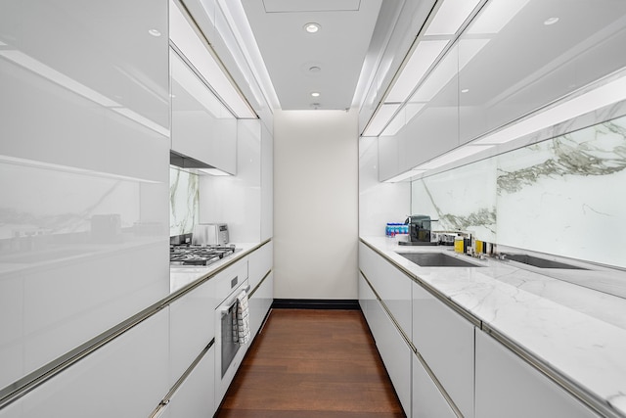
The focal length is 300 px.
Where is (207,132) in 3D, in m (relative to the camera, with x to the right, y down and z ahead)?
(-0.76, -0.55, 2.18)

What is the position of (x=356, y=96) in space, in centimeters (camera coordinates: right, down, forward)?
(53, -136, 367)

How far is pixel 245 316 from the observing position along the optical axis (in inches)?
82.9

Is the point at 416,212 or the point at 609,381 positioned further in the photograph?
the point at 416,212

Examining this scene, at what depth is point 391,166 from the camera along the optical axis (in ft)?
9.95

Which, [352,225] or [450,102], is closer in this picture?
[450,102]

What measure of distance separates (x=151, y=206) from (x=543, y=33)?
4.81 feet

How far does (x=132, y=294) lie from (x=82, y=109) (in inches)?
22.1

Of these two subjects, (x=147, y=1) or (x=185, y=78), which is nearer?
(x=147, y=1)

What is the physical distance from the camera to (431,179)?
322 cm

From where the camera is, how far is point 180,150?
1.75 metres

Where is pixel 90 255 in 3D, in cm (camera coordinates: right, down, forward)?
(-58, 12, 79)

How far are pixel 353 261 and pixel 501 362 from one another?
3138mm

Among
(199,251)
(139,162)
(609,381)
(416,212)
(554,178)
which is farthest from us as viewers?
(416,212)

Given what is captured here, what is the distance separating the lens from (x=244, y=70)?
7.90ft

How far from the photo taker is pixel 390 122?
3021 millimetres

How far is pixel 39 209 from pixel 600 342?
4.35 ft

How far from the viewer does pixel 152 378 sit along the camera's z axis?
1079 millimetres

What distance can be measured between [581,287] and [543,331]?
708 millimetres

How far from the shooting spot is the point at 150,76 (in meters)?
1.07

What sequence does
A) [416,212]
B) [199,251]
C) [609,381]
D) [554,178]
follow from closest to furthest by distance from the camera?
[609,381] → [554,178] → [199,251] → [416,212]

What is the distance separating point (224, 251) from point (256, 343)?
1.18m

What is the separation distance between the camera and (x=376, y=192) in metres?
3.88
